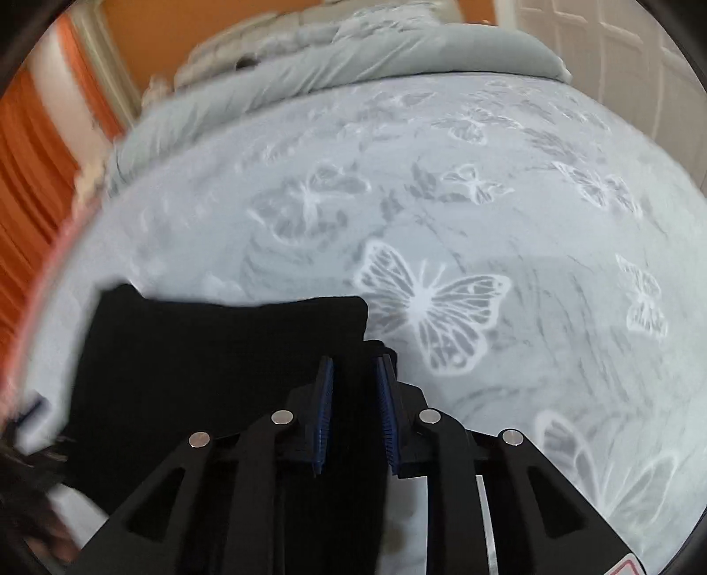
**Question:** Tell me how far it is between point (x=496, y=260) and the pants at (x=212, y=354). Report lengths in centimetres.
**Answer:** about 21.3 cm

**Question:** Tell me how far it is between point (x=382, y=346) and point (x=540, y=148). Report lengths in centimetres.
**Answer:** about 32.0 cm

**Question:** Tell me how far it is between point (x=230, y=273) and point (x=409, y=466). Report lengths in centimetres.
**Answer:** about 23.1 cm

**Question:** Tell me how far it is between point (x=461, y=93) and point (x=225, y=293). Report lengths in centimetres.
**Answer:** about 53.9 cm

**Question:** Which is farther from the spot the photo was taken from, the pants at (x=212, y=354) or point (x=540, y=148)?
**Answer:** point (x=540, y=148)

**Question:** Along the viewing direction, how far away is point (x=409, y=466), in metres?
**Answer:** about 0.065 m

